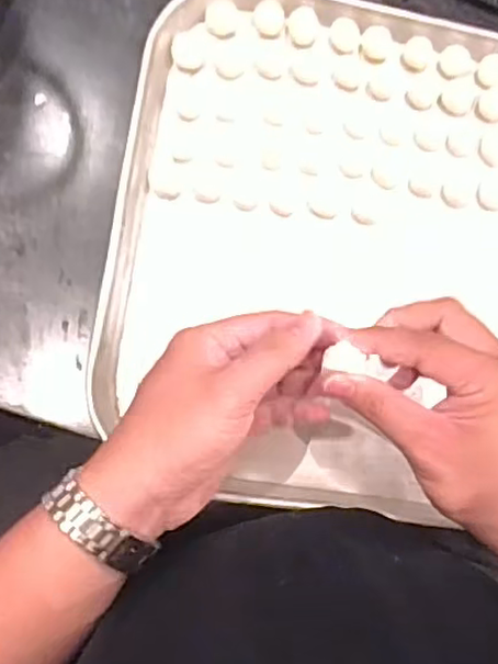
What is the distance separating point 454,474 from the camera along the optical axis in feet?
1.13

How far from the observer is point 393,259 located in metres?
0.51

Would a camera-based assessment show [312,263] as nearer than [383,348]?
No

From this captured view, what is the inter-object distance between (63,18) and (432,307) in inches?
13.29

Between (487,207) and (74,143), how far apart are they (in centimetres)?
29.9

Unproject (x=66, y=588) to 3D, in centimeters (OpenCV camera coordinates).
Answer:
(-8.4, 12.0, 33.1)

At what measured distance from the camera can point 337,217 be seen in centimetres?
51.2

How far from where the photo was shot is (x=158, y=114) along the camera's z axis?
51.1 centimetres

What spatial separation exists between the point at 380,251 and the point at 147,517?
263 mm

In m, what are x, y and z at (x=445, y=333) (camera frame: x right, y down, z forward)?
(0.107, 0.001, 0.370)

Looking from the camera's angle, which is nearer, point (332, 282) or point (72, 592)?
point (72, 592)

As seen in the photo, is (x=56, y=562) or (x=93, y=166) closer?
(x=56, y=562)

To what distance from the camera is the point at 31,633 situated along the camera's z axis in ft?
1.06

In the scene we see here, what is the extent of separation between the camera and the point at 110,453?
0.35 m

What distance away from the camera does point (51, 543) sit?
1.094 feet

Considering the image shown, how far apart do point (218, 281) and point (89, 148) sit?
5.00 inches

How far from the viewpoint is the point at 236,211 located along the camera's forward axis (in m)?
0.51

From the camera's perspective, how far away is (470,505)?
1.133 ft

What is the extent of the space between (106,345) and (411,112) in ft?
0.91

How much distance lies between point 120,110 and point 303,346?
256 millimetres

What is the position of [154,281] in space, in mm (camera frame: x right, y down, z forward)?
(-62, -32, 494)
